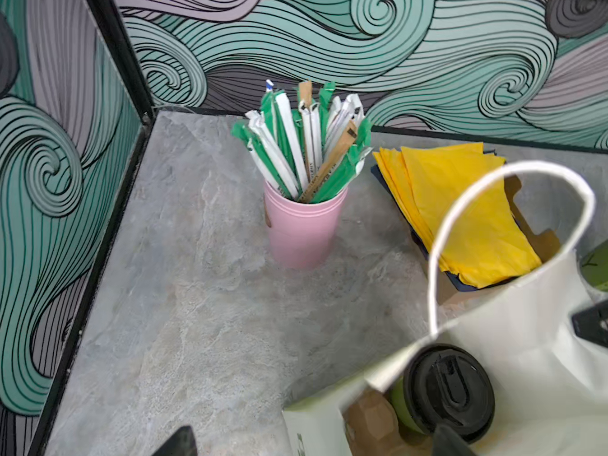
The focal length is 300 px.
distance left right from fingers to the takeout coffee at (450, 388)? I need it in cm. Digits only. Count right as positive.
13.0

Quick check: fingertips to the takeout coffee at (450, 388), along the approach axis, how far? I need it in cm. Digits only.
14.3

